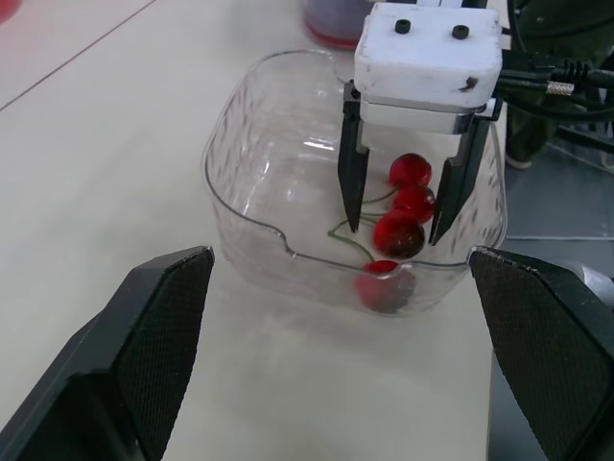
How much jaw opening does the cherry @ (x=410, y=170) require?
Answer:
The cherry @ (x=410, y=170): about 1.2 inches.
